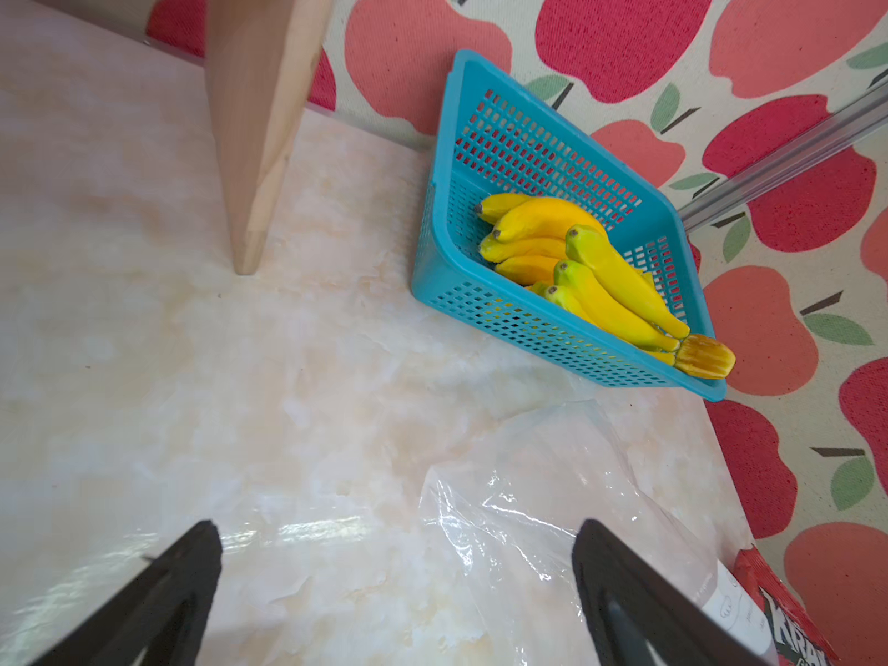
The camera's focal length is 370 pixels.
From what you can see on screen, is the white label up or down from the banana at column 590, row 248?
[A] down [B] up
A
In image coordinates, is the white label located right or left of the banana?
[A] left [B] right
B
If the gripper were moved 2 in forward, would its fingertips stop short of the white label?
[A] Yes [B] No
A
